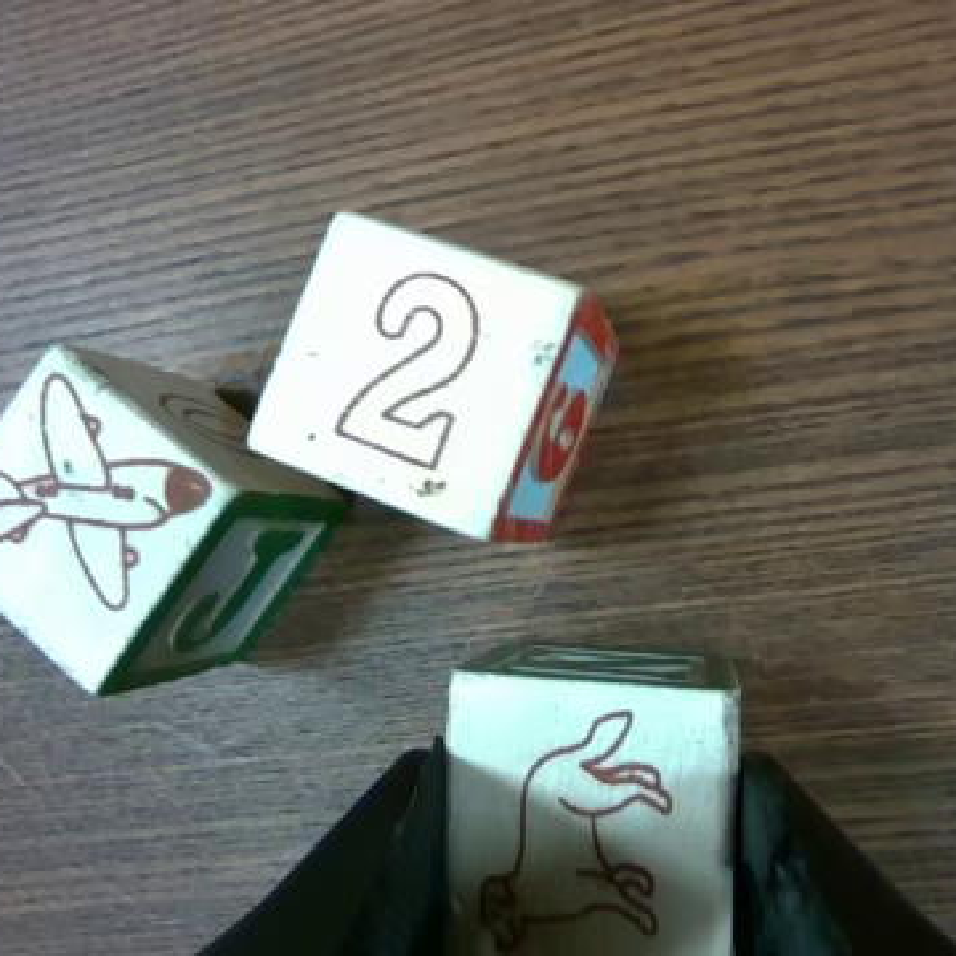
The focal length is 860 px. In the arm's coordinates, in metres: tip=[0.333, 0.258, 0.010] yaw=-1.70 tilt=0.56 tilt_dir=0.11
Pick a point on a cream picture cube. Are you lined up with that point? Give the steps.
Cream picture cube: at (593, 731)
Going straight down, the gripper lands at: (587, 791)
Offset right in the picture: about 0.002 m
Offset up in the picture: about 0.008 m
Picture right, in the arm's axes = (cos(yaw), sin(yaw)) = (cos(-1.70), sin(-1.70)) = (-0.129, -0.992)
Picture up, in the arm's axes = (-sin(yaw), cos(yaw)) = (0.992, -0.129)
Move = offset right * picture right + offset up * picture up = 0.002 * (-0.129, -0.992) + 0.008 * (0.992, -0.129) = (0.008, -0.003) m
New position = tip + move = (0.333, 0.258) + (0.008, -0.003) = (0.341, 0.255) m
Length of the move = sqrt(0.008^2 + (-0.003)^2) = 0.009 m
Lined up (within 0.02 m)? 0.009 < 0.02, so yes
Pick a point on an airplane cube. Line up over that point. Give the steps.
Airplane cube: at (134, 535)
Going straight down, the gripper lands at: (587, 791)
Offset right in the picture: about -0.050 m
Offset up in the picture: about 0.028 m
Picture right, in the arm's axes = (cos(yaw), sin(yaw)) = (cos(-1.70), sin(-1.70)) = (-0.129, -0.992)
Picture up, in the arm's axes = (-sin(yaw), cos(yaw)) = (0.992, -0.129)
Move = offset right * picture right + offset up * picture up = -0.050 * (-0.129, -0.992) + 0.028 * (0.992, -0.129) = (0.034, 0.046) m
New position = tip + move = (0.333, 0.258) + (0.034, 0.046) = (0.367, 0.304) m
Length of the move = sqrt(0.034^2 + 0.046^2) = 0.057 m
Lined up before the move (within 0.02 m)? 0.057 >= 0.02, so no
